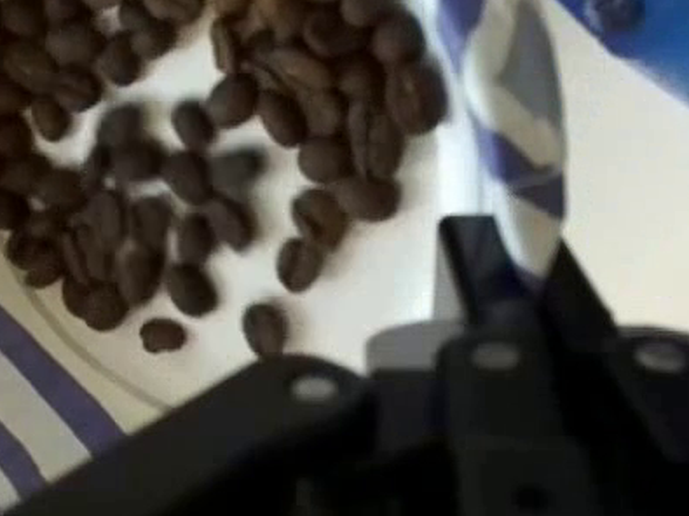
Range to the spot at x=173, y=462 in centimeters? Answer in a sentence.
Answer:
The spot at x=173, y=462 is at a depth of 11 centimetres.
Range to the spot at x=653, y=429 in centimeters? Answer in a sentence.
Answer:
The spot at x=653, y=429 is at a depth of 12 centimetres.
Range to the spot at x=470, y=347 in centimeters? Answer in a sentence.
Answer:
The spot at x=470, y=347 is at a depth of 13 centimetres.
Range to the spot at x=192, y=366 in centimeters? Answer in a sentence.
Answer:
The spot at x=192, y=366 is at a depth of 22 centimetres.
